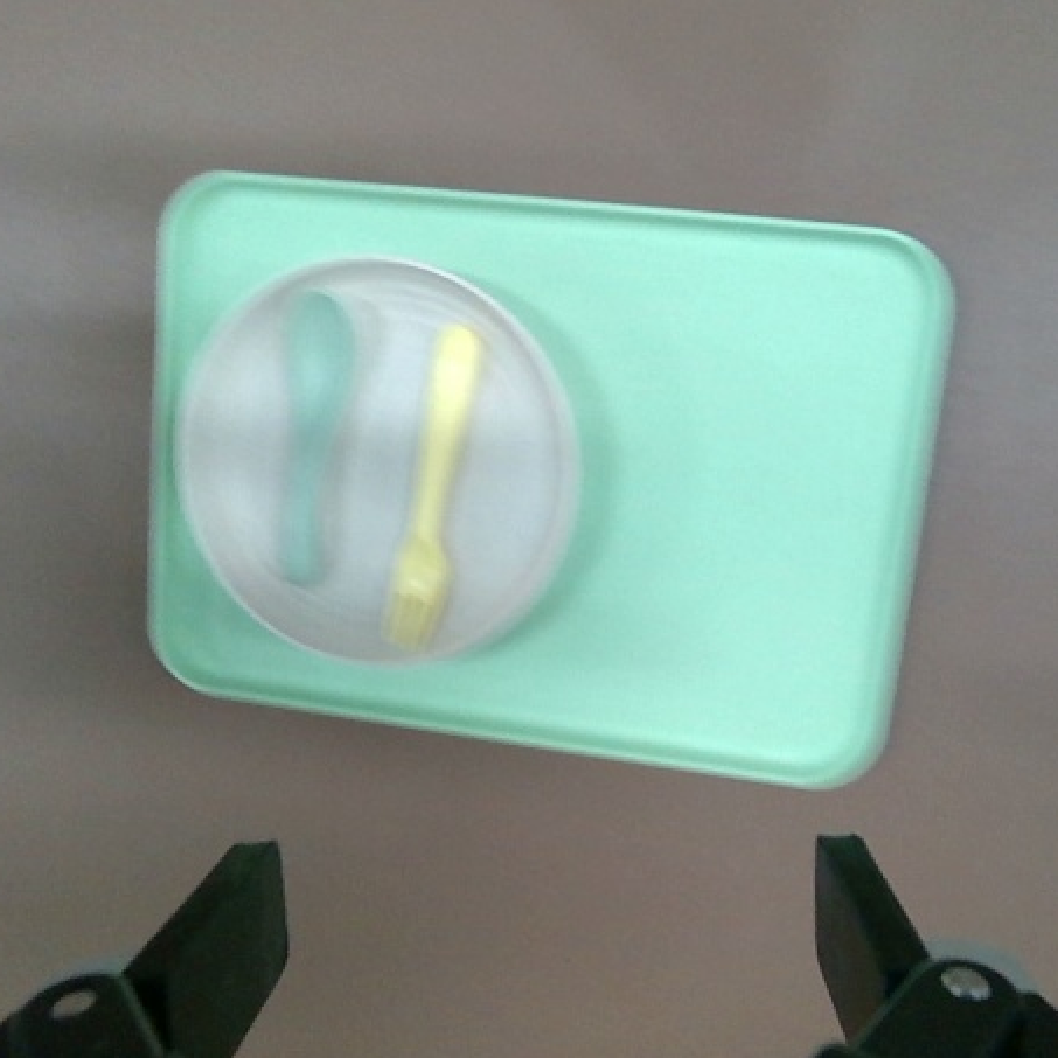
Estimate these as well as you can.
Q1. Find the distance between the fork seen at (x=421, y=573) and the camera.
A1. 45.0 cm.

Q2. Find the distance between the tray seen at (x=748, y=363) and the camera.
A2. 42.3 cm.

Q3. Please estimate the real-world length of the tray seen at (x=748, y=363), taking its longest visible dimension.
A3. 38.7 cm.

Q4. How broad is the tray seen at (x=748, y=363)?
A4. 26.8 cm.

